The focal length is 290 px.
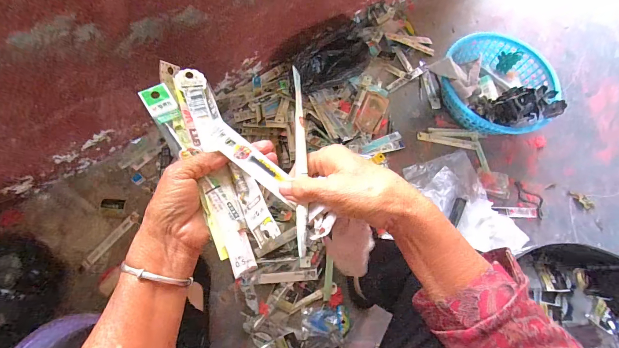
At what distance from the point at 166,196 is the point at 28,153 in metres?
0.699

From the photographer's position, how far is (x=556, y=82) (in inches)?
32.33

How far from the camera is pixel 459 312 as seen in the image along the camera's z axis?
237 millimetres

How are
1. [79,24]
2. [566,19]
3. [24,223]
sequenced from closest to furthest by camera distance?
[79,24] < [24,223] < [566,19]

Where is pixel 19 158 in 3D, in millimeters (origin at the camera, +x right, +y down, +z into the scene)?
(-682, -36, 685)

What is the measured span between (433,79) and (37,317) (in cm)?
119.2

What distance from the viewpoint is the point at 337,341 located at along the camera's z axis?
669mm

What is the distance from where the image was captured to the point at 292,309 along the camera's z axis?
26.91 inches

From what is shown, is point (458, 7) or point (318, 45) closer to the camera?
point (318, 45)

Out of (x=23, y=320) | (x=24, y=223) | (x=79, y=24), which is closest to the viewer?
(x=79, y=24)

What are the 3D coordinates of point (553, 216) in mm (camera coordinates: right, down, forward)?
(672, 118, 804)

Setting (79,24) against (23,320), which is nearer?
(79,24)

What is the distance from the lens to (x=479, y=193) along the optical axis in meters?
0.765

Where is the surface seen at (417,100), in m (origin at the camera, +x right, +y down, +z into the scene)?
(0.333, -0.228, 0.903)

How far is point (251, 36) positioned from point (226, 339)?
74.7cm

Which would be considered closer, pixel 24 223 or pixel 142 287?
pixel 142 287

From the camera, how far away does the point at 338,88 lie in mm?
902

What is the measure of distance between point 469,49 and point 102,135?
1069 millimetres

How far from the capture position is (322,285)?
2.301ft

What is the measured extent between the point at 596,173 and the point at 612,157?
8.0cm

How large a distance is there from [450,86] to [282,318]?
0.727 metres

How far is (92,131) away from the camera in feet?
2.397

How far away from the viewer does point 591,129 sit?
2.910ft
